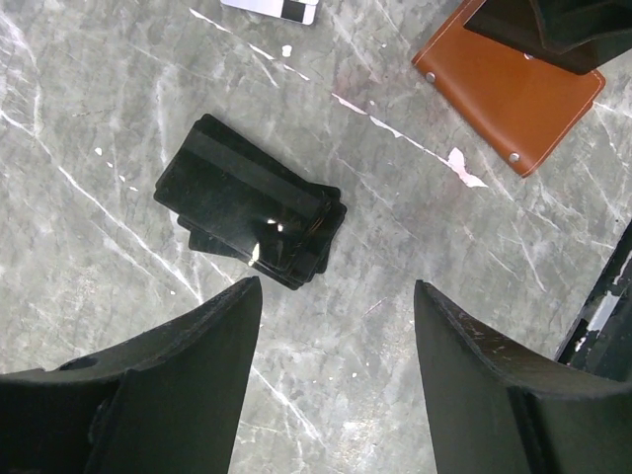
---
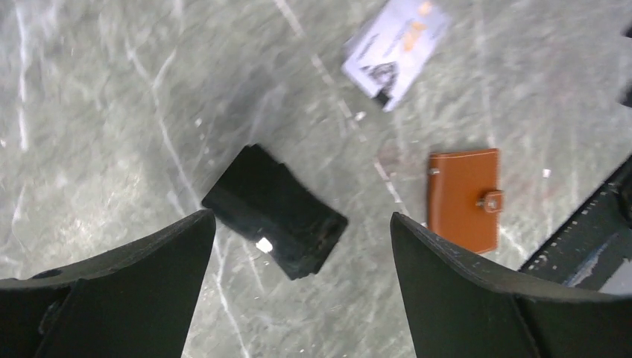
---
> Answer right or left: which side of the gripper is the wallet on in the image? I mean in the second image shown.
Right.
